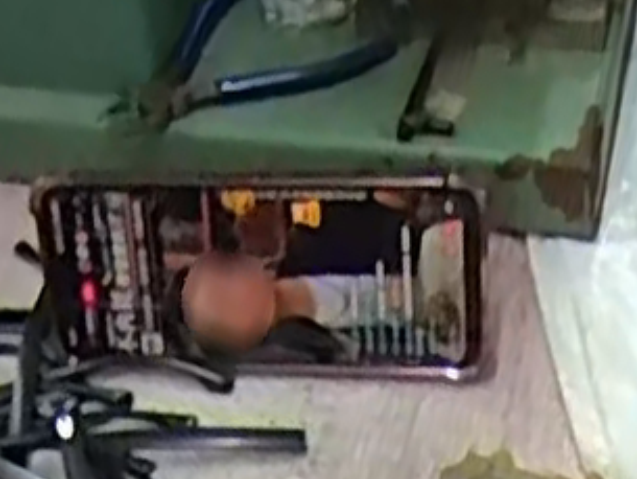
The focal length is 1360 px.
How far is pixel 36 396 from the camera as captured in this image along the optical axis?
1.691 feet

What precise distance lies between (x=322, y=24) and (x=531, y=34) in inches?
3.81

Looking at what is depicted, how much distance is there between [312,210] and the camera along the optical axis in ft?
1.600

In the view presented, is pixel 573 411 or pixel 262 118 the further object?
pixel 262 118

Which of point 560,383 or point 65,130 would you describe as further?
point 65,130

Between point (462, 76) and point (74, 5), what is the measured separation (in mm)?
168

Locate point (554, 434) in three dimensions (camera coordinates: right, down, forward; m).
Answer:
(0.084, 0.069, 0.487)

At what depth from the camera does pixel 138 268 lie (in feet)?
1.670

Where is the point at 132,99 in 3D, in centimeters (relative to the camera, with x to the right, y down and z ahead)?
(-7.9, -6.0, 58.0)

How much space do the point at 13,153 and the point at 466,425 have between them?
0.247 metres

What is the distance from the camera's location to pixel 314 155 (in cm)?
57.2

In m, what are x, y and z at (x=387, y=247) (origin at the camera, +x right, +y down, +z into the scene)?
(0.025, 0.003, 0.490)

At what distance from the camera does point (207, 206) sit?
49.0 cm

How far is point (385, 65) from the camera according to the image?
1.935 feet

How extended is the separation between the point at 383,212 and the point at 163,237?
0.268 feet

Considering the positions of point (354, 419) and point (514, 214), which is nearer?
point (354, 419)

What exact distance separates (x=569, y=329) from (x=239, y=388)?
12.7cm

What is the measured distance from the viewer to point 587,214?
546mm

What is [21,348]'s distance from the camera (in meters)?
0.538

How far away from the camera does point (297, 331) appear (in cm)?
51.6

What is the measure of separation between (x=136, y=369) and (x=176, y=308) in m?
0.030
